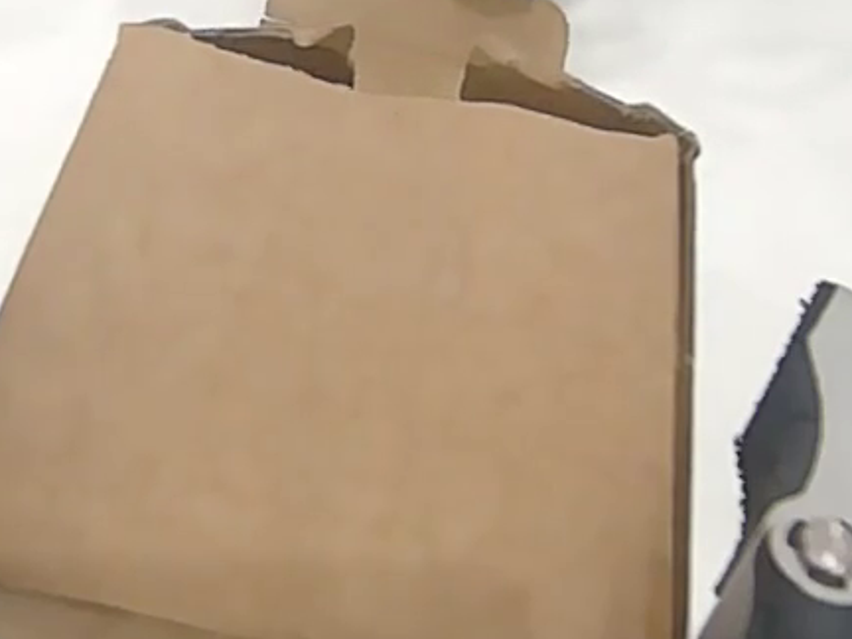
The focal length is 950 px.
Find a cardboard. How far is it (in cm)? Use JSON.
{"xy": [320, 436], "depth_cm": 10.1}
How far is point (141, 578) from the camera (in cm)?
9.2
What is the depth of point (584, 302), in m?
0.114
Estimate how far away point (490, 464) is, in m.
0.101
